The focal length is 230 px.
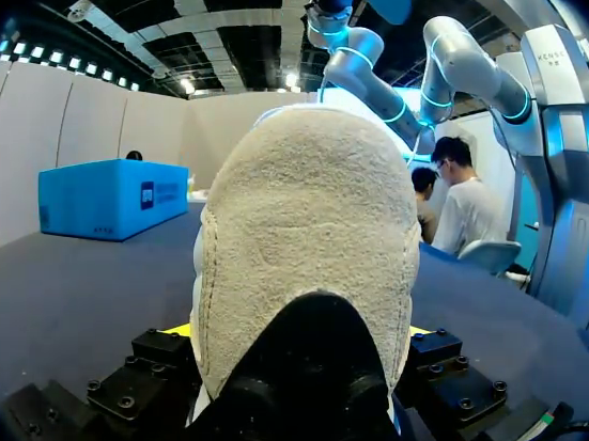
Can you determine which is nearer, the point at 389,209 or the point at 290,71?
the point at 389,209

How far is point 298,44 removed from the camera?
3543 mm

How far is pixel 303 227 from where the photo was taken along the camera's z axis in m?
0.06

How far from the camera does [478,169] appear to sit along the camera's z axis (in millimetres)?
2200

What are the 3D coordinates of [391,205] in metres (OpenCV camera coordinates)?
(0.028, -0.005, 0.061)

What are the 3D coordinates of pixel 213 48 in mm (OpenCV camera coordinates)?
(-1700, -3630, 3492)

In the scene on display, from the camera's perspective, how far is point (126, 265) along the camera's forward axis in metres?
0.22

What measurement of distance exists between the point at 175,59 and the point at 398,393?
6.08 meters

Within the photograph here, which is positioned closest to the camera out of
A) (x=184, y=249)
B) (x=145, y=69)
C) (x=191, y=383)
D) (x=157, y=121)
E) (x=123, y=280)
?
(x=191, y=383)

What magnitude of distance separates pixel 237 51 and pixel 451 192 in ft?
16.82

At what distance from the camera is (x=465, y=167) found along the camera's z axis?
811 millimetres

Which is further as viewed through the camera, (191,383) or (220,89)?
(220,89)

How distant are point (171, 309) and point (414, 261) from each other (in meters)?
0.18

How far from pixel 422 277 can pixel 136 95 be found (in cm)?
280.1

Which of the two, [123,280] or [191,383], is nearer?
[191,383]

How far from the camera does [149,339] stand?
60 millimetres

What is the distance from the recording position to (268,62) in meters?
4.30

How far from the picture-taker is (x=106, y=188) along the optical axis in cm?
28.2

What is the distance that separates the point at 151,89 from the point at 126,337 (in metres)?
6.51

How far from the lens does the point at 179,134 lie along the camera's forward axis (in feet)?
7.75

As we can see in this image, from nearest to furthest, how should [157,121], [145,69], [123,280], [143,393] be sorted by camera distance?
[143,393] → [123,280] → [157,121] → [145,69]

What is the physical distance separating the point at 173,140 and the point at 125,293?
2716 mm

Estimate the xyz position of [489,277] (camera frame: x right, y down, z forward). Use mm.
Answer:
(328, 90, 267)
